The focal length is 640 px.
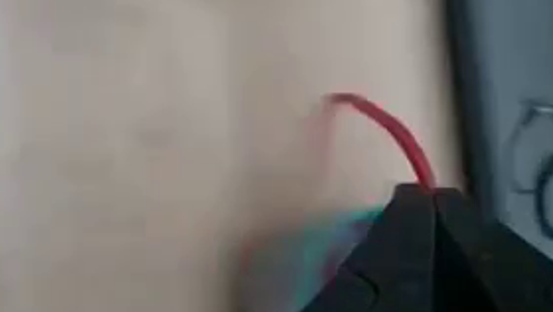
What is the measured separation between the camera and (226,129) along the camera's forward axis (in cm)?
28.8

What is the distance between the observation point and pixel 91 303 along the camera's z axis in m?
0.250

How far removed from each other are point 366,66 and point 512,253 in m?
0.274

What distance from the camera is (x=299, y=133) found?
0.313 meters

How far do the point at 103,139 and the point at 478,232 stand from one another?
195 mm

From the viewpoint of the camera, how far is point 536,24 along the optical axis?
6.693 feet

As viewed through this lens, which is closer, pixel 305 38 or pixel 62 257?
pixel 62 257

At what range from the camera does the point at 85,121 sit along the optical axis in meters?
0.251

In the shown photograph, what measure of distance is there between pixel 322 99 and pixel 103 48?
11.3 centimetres

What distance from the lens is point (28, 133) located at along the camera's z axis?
238 mm

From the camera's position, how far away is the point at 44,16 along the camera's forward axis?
242 millimetres

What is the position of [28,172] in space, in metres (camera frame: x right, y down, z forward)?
(-0.084, 0.005, 0.238)

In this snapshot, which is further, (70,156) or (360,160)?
(360,160)

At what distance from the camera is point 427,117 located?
14.66 inches

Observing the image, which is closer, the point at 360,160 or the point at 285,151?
the point at 285,151

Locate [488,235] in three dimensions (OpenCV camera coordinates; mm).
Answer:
(27, 10, 81)

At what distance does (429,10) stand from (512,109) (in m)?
1.678

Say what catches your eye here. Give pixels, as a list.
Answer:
- red rubber band (395,125)
